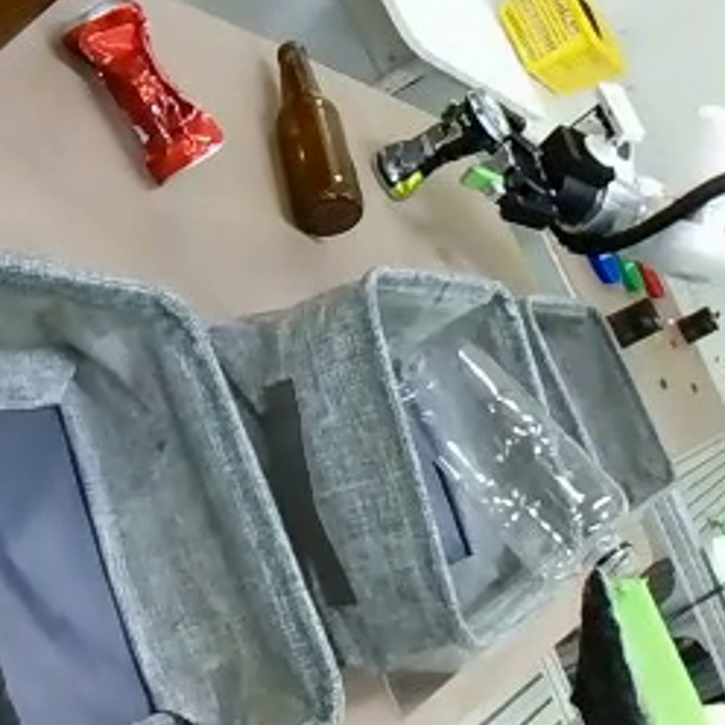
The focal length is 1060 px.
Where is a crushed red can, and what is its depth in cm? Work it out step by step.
Position in the image: (176, 133)
Endpoints: (92, 9), (194, 165)
Span in pixels = √((194 - 92)² + (165 - 9)²) = 186 px
Physical span ≈ 12.1 cm
Depth = focal length × physical span / span in pixels = 1060 × 12.1 / 186 = 69.0 cm
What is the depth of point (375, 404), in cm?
55.2
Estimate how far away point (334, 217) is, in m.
0.821
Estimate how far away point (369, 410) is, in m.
0.553
